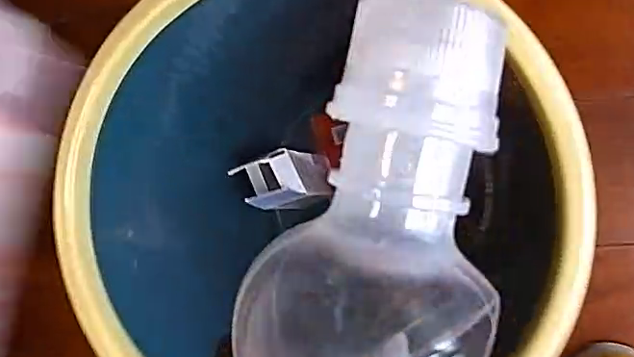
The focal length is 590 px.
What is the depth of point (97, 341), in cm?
27.0
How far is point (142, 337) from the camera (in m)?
0.29
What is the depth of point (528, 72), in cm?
22.3
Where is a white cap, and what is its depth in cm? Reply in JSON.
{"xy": [424, 55], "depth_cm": 10.0}
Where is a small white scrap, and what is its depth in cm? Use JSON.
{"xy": [286, 181], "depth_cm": 38.0}
